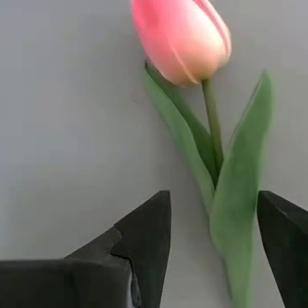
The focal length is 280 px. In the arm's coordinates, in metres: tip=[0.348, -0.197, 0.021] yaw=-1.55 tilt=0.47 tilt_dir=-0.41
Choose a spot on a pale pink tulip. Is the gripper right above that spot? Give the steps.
Pale pink tulip: pixel (182, 38)
Going straight down, the gripper lands at: (204, 201)
Offset right in the picture ≈ -0.015 m
Offset up in the picture ≈ 0.061 m
Picture right, in the arm's axes = (cos(yaw), sin(yaw)) = (cos(-1.55), sin(-1.55)) = (0.021, -1.000)
Picture up, in the arm's axes = (-sin(yaw), cos(yaw)) = (1.000, 0.021)
Move = offset right × picture right + offset up × picture up = -0.015 × (0.021, -1.000) + 0.061 × (1.000, 0.021) = (0.061, 0.016) m
New position = tip + move = (0.348, -0.197) + (0.061, 0.016) = (0.409, -0.181) m
Length of the move = √(0.061² + 0.016²) = 0.063 m
Lined up (within 0.02 m)? 0.063 ≥ 0.02, so no
